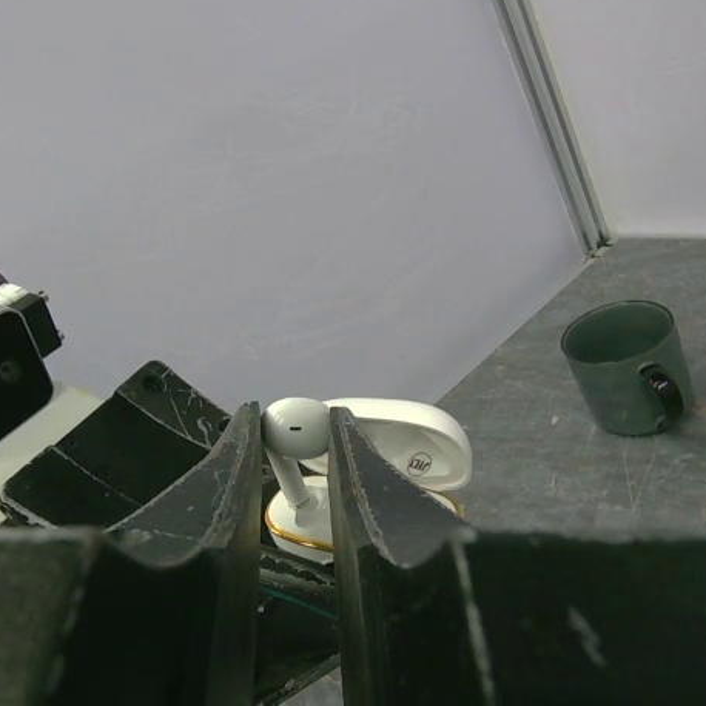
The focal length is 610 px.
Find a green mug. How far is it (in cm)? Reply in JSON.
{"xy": [621, 367], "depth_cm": 47.7}
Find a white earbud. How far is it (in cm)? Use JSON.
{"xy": [296, 423], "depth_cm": 14.2}
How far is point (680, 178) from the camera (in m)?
0.729
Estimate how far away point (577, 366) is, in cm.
51.3
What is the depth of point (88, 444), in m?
0.200
